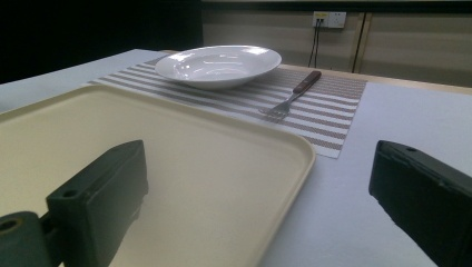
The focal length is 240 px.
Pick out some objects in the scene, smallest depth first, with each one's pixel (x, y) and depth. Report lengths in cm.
- beige tray: [222, 187]; 19.8 cm
- striped placemat: [323, 116]; 29.7 cm
- fork with brown handle: [281, 111]; 31.0 cm
- white plate: [206, 68]; 45.9 cm
- white power outlet: [327, 19]; 131.3 cm

